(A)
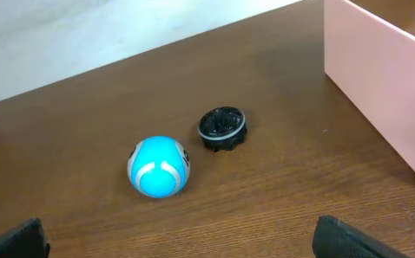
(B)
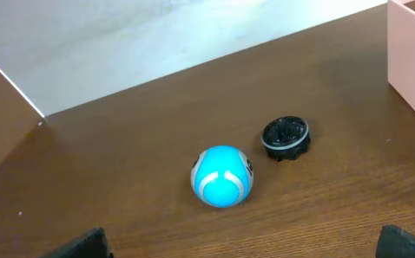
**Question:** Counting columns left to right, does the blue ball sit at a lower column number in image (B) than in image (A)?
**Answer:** No

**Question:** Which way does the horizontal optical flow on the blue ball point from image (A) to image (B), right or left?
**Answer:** Right

